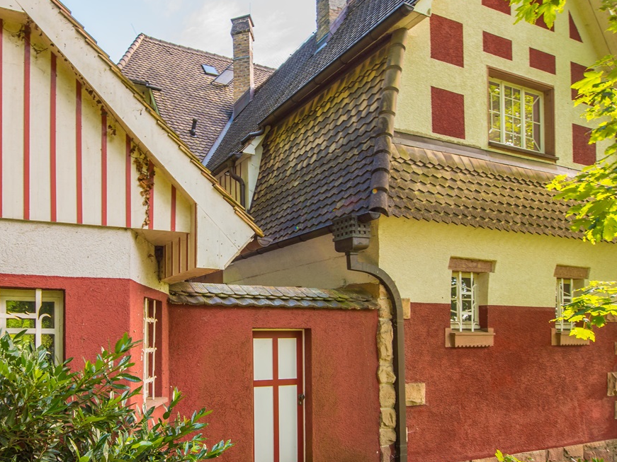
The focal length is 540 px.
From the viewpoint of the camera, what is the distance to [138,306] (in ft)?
15.3

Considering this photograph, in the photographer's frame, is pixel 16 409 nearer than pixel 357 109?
Yes

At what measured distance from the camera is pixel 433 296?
760 cm

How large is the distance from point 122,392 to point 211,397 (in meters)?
2.50

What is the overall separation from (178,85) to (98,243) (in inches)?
428

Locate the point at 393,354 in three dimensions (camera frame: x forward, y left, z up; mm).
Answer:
(7159, -1015, -1567)

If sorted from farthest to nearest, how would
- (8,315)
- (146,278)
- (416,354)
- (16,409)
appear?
(416,354)
(146,278)
(8,315)
(16,409)

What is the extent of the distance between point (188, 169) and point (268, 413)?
3.32 m

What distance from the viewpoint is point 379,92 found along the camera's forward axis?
743cm

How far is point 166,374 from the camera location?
544 centimetres

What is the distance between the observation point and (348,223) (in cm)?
680

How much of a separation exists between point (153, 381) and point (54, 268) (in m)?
1.80

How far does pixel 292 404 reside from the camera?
659 centimetres

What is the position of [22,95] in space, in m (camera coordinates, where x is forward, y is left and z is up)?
(3.95, 2.28, 1.09)

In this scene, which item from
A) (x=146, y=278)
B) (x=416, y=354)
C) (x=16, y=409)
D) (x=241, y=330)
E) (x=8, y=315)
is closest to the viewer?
(x=16, y=409)

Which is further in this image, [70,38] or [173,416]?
[173,416]

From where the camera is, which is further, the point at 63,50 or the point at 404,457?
the point at 404,457

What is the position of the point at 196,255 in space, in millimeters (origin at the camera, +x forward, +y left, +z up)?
(4597, 986, -216)

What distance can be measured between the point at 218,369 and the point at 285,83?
7.16 m

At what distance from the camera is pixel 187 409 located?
5.63 m

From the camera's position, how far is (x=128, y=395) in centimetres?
329

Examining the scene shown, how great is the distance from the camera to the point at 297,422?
6.64 m

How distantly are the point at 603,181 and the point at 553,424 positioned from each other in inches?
178
